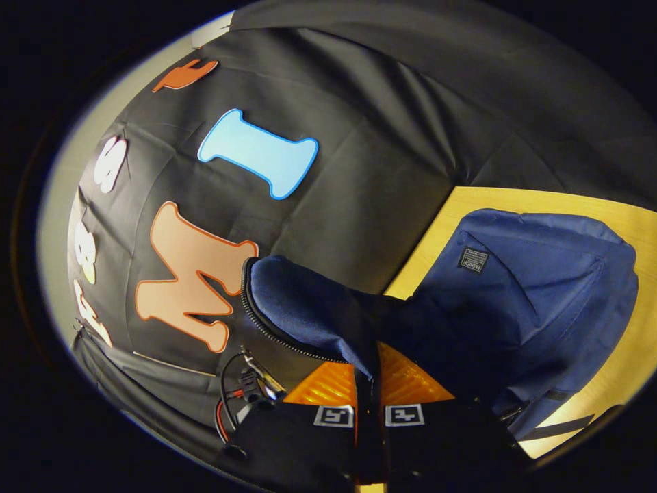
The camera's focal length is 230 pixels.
Which is at less depth: the spot at pixel (383,354) or the spot at pixel (342,258)? the spot at pixel (383,354)
Which is at less depth: the spot at pixel (496,339) or the spot at pixel (258,227)? the spot at pixel (496,339)
Which is at less depth: the spot at pixel (245,138) or the spot at pixel (392,170)? the spot at pixel (245,138)
Please give distance of the spot at pixel (383,354) from the spot at pixel (258,227). ~400 mm
What's the length of the vector from the spot at pixel (342,258) to the spot at pixel (496,339)? ~377 mm
